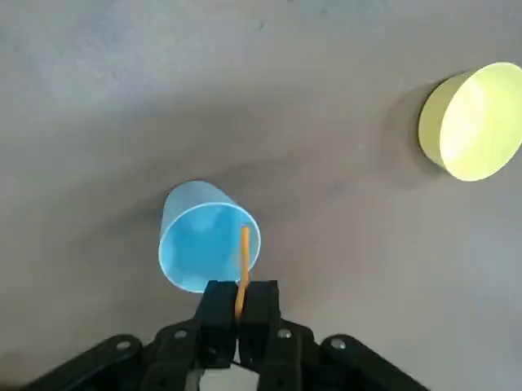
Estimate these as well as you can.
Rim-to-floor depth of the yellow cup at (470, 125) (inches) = 1.6
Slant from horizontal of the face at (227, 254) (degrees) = 83
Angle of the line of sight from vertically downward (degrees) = 26
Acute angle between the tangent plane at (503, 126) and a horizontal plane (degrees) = 70
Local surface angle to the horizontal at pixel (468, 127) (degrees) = 10
